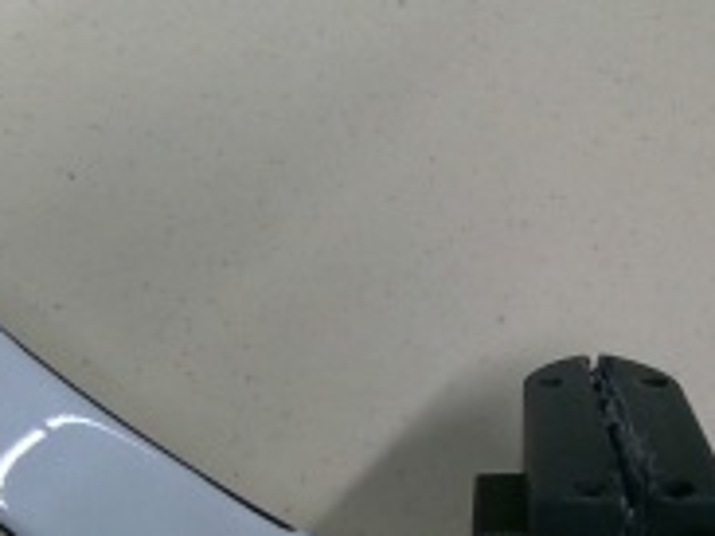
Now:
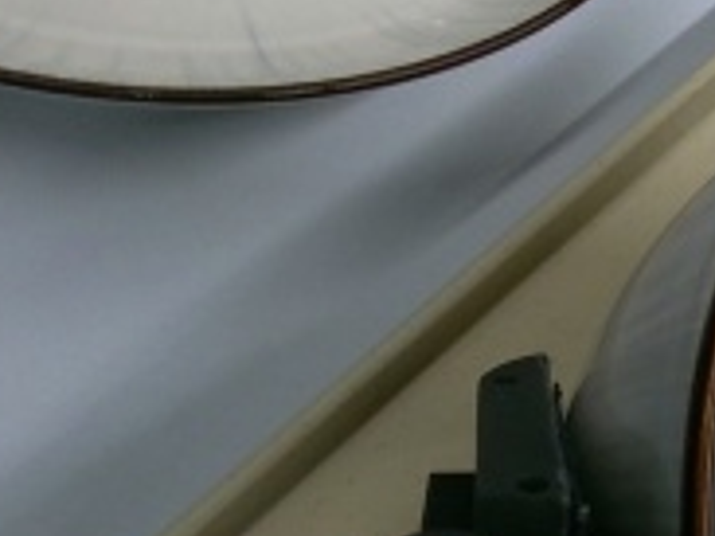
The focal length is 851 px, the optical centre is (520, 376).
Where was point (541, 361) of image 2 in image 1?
on the gripper
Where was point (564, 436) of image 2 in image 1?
on the gripper
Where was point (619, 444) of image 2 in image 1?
on the gripper
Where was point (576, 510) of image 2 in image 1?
on the gripper
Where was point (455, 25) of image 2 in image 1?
out of view
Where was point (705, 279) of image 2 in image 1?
moved
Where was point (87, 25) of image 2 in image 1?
out of view
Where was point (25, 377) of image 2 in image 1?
out of view
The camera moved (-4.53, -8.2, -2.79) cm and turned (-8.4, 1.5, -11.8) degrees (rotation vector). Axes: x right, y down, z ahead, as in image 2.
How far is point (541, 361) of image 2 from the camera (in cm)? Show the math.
Same point in image 1: it moves with the camera, so can't triangulate
Estimated depth ~ 10.2 cm
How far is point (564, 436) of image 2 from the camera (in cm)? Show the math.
Same point in image 1: it moves with the camera, so can't triangulate
Estimated depth ~ 8.7 cm
